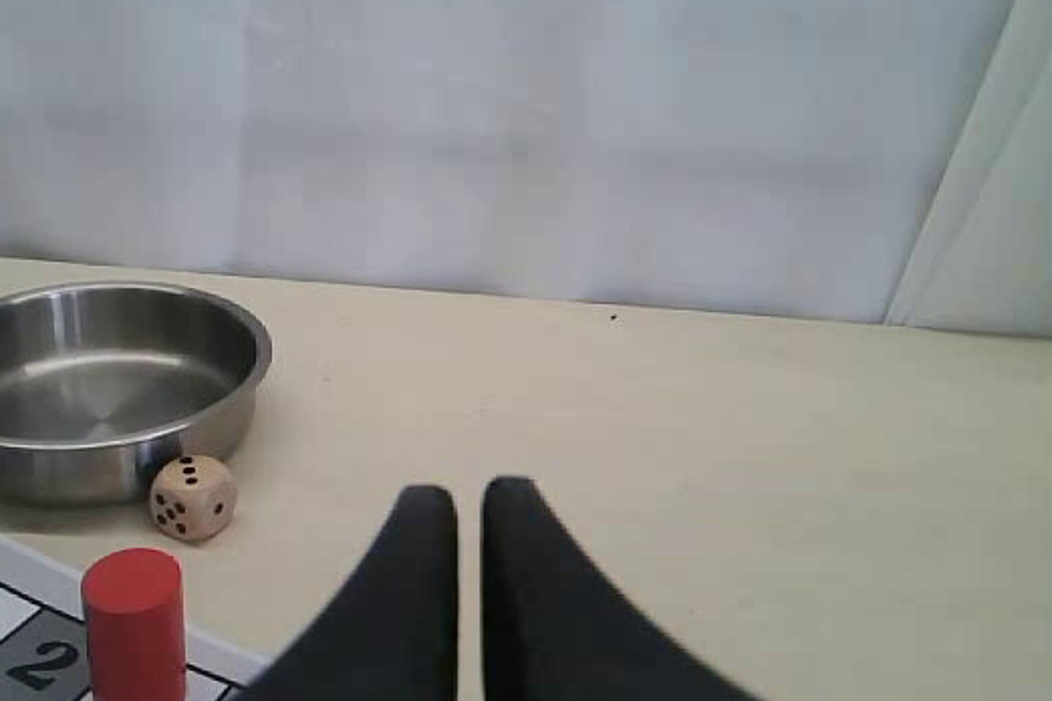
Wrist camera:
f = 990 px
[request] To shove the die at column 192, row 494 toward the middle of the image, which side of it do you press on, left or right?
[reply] Left.
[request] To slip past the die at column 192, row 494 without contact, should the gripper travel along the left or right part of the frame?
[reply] Right.
